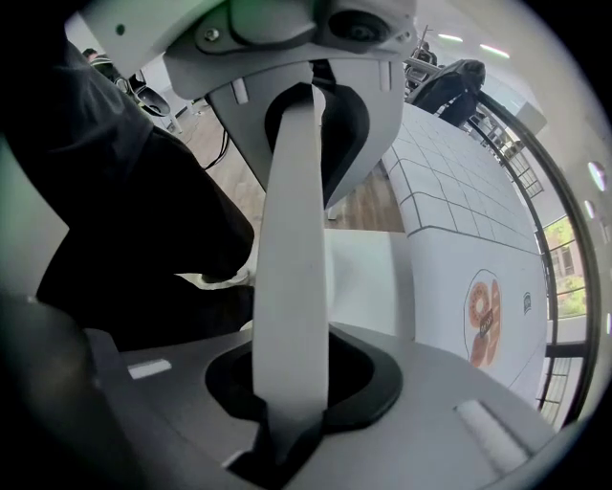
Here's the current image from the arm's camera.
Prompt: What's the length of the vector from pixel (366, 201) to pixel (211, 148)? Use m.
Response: Approximately 1.624 meters.

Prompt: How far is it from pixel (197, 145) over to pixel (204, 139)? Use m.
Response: Approximately 0.126 meters.

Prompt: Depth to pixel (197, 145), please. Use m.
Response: Approximately 1.210 meters.

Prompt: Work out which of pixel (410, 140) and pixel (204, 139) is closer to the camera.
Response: Pixel (410, 140).

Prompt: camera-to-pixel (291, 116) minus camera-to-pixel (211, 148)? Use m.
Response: Approximately -1.118 meters.

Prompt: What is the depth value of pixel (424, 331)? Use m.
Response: Approximately 0.127 meters.

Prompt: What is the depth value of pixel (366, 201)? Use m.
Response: Approximately 1.015 meters.

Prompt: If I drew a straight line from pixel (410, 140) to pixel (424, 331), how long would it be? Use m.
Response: Approximately 0.328 meters.

